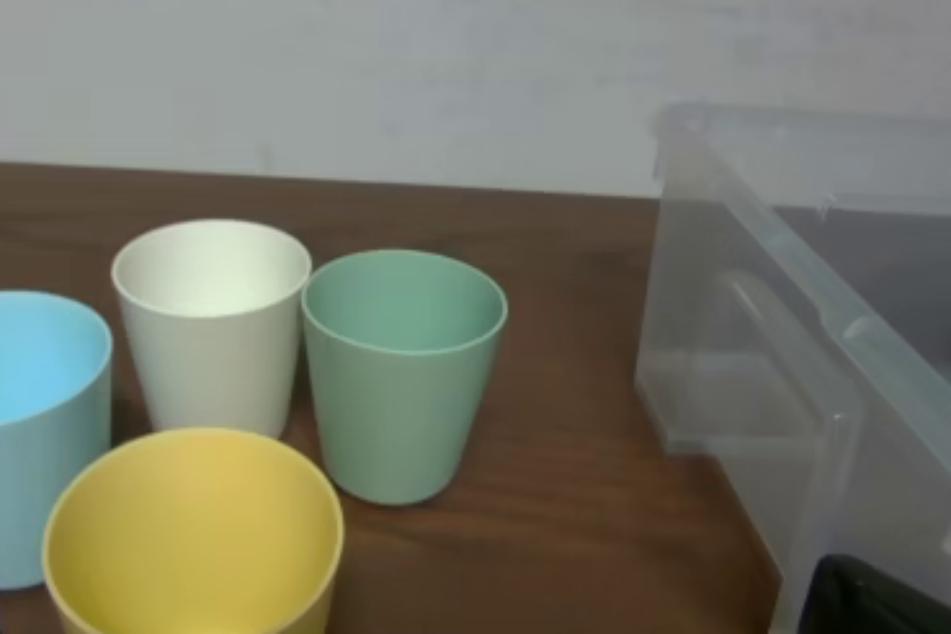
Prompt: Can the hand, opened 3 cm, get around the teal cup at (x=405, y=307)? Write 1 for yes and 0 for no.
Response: 0

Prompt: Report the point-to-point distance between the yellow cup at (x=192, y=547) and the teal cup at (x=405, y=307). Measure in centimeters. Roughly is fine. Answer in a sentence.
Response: The yellow cup at (x=192, y=547) and the teal cup at (x=405, y=307) sit about 14 cm from each other.

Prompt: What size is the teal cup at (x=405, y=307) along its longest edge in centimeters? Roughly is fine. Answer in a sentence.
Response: Taking its longest dimension, the teal cup at (x=405, y=307) measures about 10 cm.

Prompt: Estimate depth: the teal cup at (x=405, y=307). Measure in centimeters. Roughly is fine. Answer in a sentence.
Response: The teal cup at (x=405, y=307) sits 35 cm from the camera.

